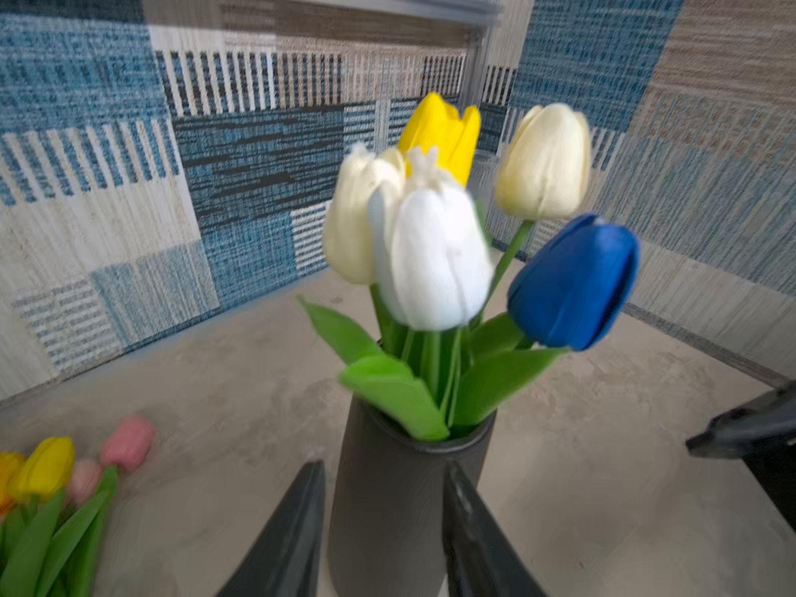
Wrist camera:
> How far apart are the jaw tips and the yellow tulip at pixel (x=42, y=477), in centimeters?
32.4 centimeters
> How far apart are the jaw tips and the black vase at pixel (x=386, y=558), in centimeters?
12.7 centimeters
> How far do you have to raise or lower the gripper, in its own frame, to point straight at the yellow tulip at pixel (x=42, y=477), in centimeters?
down by 15.4 centimeters
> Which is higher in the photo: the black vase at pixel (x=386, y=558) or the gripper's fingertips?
the gripper's fingertips
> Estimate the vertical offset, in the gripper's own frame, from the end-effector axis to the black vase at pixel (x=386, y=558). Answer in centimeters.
down by 12.0 centimeters
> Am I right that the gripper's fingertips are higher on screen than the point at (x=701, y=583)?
yes
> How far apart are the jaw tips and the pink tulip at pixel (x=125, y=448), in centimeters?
33.5 centimeters
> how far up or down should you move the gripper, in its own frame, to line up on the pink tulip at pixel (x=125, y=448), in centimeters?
down by 17.9 centimeters
